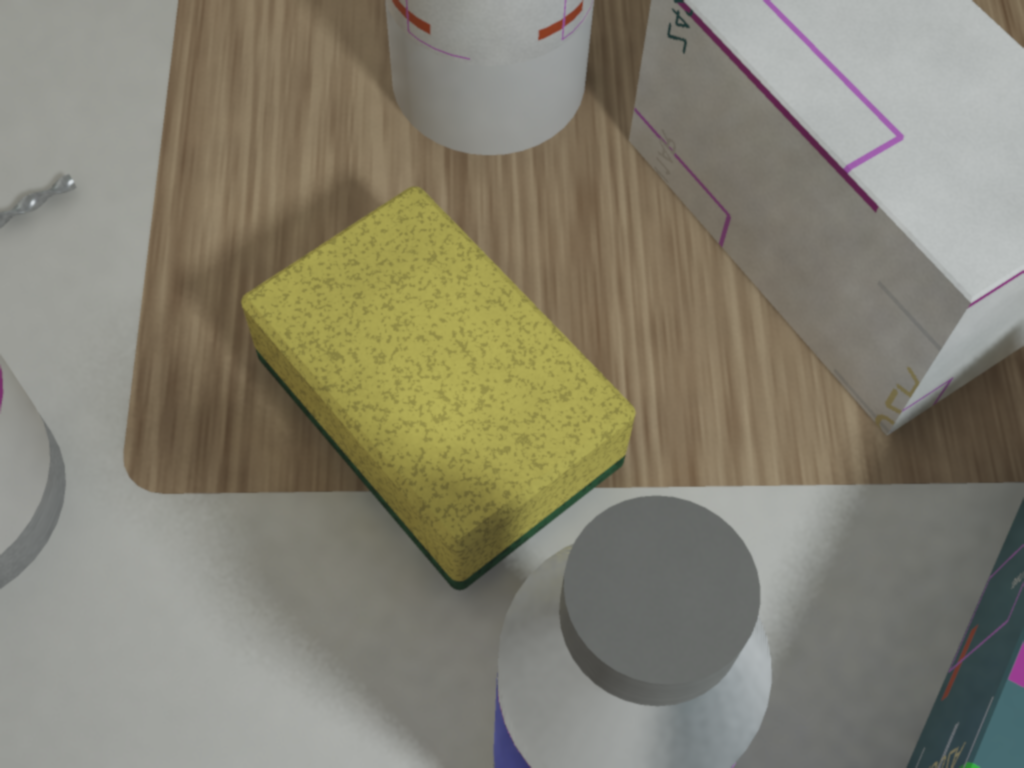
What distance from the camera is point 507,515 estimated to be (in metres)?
0.32

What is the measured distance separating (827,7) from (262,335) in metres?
0.17

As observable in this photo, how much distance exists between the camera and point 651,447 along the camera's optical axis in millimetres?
357

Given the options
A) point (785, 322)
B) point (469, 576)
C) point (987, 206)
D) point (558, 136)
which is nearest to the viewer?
point (987, 206)

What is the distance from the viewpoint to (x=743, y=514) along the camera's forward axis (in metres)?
0.35

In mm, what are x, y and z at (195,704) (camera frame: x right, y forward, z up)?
(-77, 323, -78)

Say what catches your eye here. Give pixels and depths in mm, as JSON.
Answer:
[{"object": "bottle", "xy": [635, 646], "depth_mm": 198}]

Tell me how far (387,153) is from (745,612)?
23.6 cm

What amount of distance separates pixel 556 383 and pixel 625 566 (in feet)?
0.42

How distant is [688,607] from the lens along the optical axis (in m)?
0.20

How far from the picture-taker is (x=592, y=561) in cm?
20.4

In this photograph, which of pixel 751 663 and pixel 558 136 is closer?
pixel 751 663

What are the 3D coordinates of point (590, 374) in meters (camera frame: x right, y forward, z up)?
(0.020, 0.331, 0.002)

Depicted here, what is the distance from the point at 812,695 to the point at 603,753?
0.12 metres

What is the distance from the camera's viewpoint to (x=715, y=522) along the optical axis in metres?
0.21

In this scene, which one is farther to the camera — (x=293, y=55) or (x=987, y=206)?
(x=293, y=55)

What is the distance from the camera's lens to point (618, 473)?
0.35 m

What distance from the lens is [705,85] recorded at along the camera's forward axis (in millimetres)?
349
